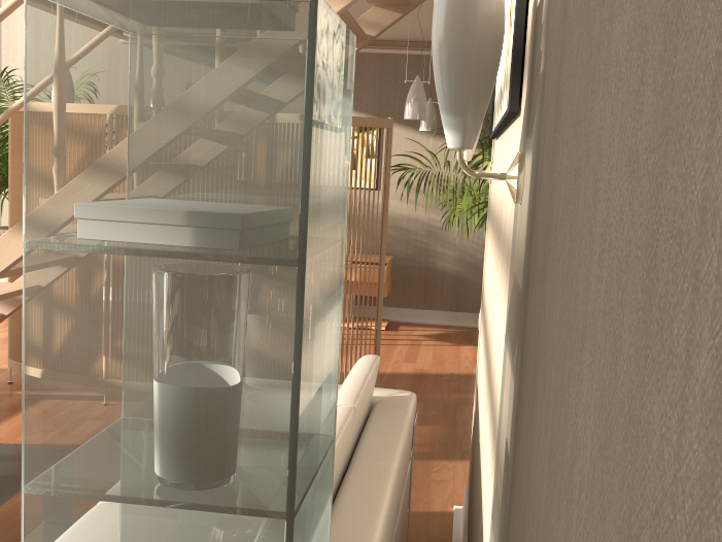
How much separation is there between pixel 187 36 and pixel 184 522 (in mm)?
602

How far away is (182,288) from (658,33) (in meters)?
0.80

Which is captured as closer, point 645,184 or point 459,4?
point 645,184

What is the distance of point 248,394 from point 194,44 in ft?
1.40

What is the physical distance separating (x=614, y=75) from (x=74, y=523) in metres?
0.93

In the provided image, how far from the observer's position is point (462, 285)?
323 inches

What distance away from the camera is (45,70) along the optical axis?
1110mm

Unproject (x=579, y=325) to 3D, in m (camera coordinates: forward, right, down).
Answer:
(0.62, 0.15, 0.04)

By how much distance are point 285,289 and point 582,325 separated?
0.55 m

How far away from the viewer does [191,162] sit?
43.4 inches

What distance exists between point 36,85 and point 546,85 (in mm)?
612

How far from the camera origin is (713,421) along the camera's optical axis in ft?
0.94

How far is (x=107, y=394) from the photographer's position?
1.15 metres

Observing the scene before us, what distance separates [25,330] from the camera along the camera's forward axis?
3.78 feet

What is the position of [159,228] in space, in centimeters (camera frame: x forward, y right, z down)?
(112, -25, -5)

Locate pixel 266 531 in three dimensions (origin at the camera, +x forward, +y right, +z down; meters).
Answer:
(1.14, -0.12, 0.33)

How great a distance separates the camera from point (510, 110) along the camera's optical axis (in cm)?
159

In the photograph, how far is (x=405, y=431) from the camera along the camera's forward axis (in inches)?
114

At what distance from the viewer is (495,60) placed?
1362 mm

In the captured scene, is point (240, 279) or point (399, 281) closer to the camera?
point (240, 279)

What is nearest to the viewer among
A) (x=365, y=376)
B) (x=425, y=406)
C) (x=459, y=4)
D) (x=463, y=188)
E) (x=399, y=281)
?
(x=459, y=4)

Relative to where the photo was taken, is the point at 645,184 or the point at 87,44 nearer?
the point at 645,184

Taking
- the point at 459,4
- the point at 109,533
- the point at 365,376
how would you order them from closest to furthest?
the point at 109,533 → the point at 459,4 → the point at 365,376
